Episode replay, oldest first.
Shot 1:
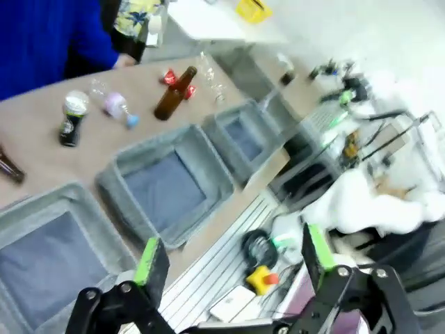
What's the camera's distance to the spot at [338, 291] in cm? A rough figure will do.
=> 8 cm
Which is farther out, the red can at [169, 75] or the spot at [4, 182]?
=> the red can at [169, 75]
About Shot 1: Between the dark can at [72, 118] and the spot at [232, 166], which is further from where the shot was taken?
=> the spot at [232, 166]
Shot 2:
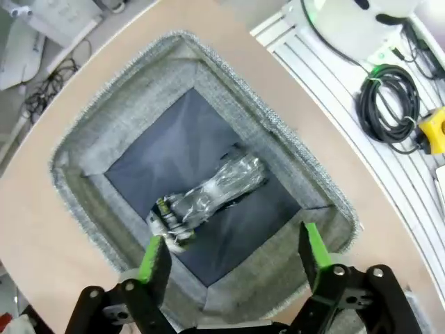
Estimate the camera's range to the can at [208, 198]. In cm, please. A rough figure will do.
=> 25 cm
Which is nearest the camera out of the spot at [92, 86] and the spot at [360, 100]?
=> the spot at [92, 86]
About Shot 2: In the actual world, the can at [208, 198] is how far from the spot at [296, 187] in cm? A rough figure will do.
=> 11 cm
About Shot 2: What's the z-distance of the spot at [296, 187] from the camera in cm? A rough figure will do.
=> 29 cm
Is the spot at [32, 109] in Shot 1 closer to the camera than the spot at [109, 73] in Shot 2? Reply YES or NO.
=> NO
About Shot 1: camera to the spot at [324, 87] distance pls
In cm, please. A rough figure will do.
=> 262 cm
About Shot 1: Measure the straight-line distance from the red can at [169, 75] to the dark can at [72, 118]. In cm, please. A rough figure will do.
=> 42 cm
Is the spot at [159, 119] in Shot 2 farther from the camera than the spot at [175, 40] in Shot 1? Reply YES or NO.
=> NO
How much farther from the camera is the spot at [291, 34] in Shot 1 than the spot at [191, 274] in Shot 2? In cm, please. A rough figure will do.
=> 253 cm
